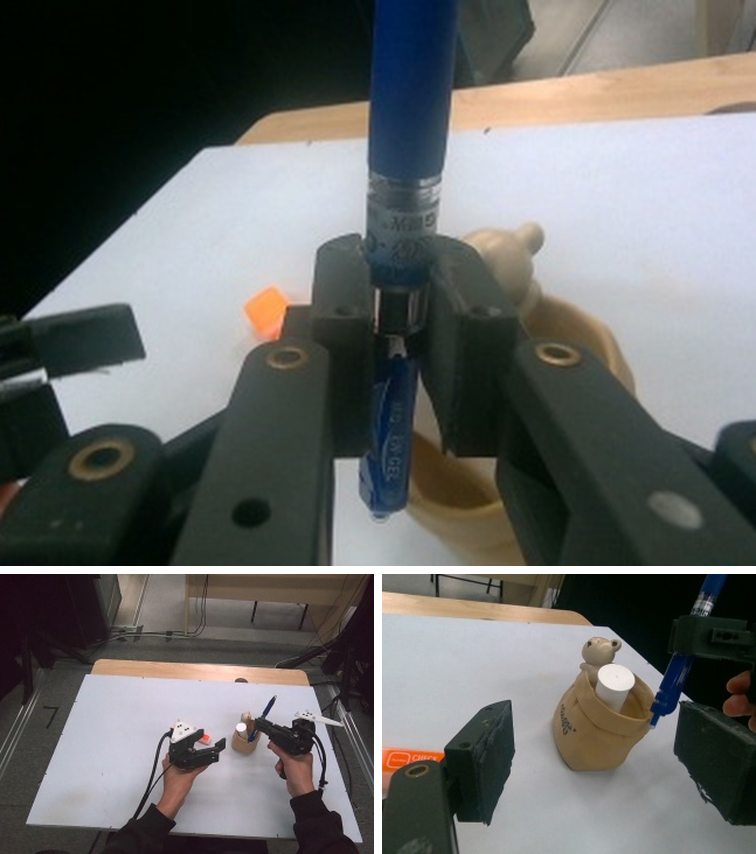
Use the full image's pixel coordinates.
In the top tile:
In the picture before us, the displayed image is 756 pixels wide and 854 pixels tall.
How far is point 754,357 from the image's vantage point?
19.9 cm

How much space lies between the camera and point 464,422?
0.078m

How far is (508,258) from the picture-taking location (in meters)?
0.147

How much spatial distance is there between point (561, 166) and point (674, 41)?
1643mm

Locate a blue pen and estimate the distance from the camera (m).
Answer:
[411,121], 0.073 m

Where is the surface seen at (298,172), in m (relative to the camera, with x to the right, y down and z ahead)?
(-0.075, -0.103, 0.479)

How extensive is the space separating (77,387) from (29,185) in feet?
2.059

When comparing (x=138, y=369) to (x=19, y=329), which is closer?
(x=19, y=329)

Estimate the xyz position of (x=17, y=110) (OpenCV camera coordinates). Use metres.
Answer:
(-0.593, -0.286, 0.813)

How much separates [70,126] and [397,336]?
3.271ft

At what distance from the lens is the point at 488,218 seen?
320 millimetres

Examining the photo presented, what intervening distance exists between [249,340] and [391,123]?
28.1cm

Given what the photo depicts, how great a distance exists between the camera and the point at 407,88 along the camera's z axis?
2.78 inches

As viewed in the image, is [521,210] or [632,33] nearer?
[521,210]

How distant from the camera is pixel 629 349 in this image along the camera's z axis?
22.2 cm

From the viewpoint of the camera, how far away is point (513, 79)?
1825mm

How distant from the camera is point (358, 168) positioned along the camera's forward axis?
17.21 inches

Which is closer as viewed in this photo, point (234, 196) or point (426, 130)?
point (426, 130)
